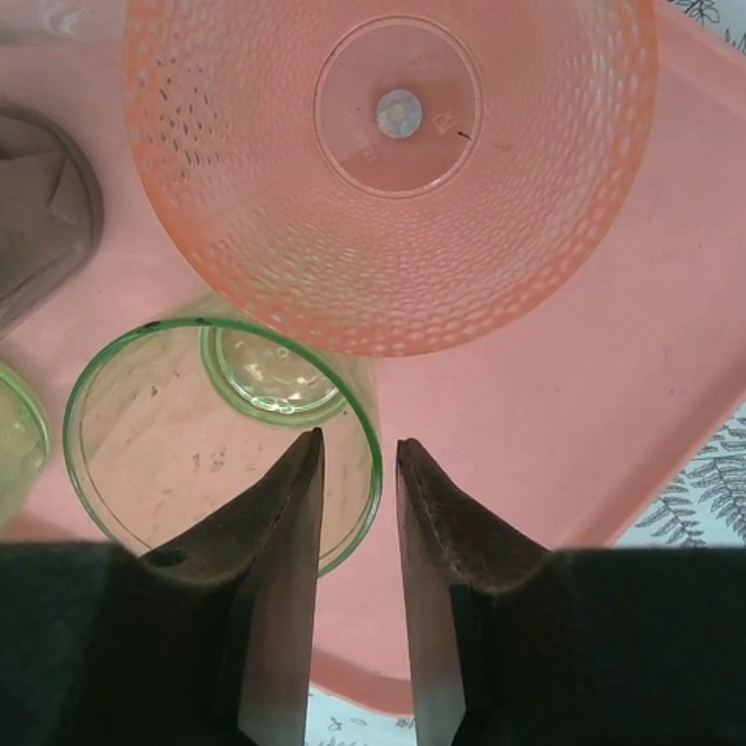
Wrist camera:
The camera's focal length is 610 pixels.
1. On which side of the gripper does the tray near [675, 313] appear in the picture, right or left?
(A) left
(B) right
(B)
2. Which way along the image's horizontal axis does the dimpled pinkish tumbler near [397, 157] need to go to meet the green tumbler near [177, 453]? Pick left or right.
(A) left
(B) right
(A)
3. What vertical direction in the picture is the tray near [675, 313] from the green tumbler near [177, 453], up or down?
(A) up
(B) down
(A)
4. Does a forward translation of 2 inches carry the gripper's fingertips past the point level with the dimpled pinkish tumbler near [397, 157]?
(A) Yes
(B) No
(B)
